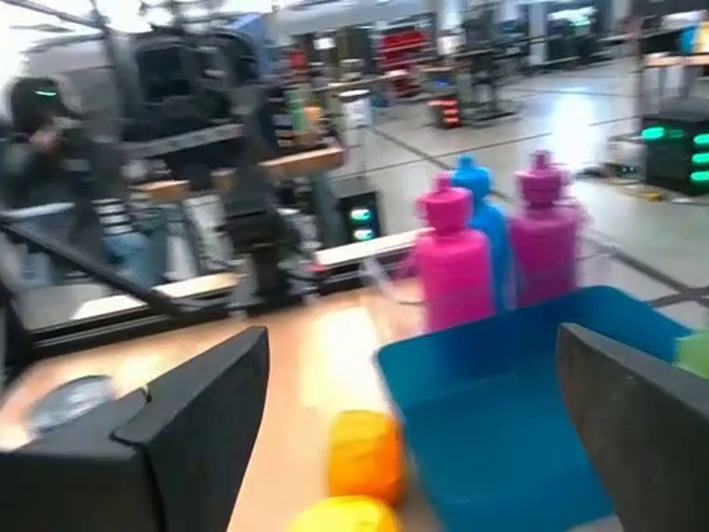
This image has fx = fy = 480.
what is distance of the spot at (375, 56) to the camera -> That's 478 centimeters.
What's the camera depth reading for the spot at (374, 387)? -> About 50 centimeters from the camera.
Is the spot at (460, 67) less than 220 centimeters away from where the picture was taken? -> No
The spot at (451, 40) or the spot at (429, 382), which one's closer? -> Looks like the spot at (429, 382).
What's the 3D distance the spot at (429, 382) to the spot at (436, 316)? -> I'd say 6 centimeters.
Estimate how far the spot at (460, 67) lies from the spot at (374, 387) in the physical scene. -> About 529 centimeters.
